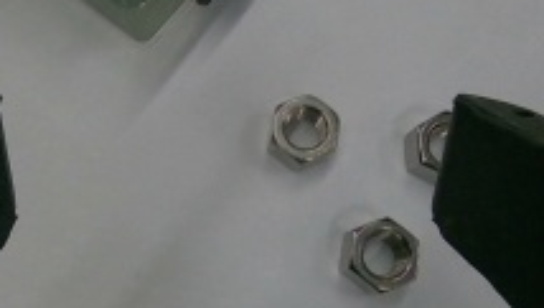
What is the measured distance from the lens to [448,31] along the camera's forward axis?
0.678 feet

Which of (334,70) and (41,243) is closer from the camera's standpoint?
(41,243)

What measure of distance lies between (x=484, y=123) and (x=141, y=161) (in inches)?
4.51

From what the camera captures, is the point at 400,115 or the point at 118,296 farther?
the point at 400,115

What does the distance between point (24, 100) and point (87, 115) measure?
0.076 feet

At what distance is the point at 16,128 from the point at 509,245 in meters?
0.152

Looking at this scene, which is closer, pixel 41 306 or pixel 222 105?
pixel 41 306

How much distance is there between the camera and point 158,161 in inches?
7.11

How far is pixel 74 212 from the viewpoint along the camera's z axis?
0.567ft

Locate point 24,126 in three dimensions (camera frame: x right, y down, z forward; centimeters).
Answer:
(-8.4, -1.0, 17.9)

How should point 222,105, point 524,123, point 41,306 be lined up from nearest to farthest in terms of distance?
point 524,123 → point 41,306 → point 222,105

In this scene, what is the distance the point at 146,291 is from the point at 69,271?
25 mm

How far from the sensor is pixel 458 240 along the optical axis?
105mm

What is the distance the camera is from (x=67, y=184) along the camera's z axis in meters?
0.175

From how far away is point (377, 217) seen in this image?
0.185 meters

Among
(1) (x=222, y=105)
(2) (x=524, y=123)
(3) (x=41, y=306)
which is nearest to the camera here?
(2) (x=524, y=123)

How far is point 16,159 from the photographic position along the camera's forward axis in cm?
17.5

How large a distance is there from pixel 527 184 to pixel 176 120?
0.395ft

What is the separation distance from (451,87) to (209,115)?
0.274ft

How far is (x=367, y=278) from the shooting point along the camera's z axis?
0.168 m

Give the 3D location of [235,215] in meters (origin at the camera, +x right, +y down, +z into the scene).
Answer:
(-0.012, 0.020, 0.179)

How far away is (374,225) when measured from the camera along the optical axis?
17.3 centimetres

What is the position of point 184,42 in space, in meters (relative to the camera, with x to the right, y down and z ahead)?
(-0.031, -0.039, 0.194)
